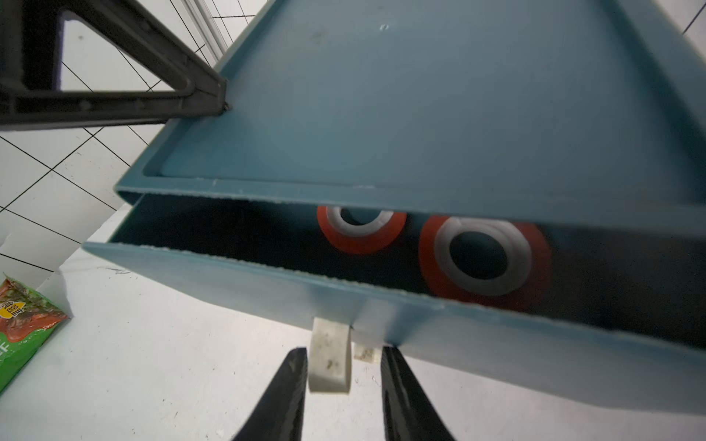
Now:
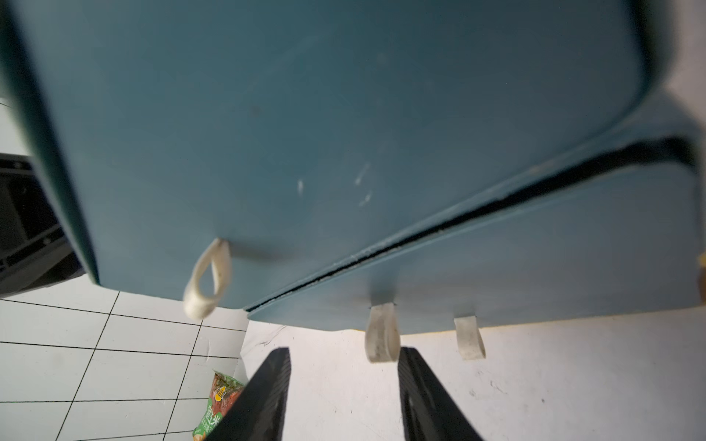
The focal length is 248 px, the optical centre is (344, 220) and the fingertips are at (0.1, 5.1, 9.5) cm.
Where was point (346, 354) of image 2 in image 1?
[246, 321]
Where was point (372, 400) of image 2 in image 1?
[263, 368]
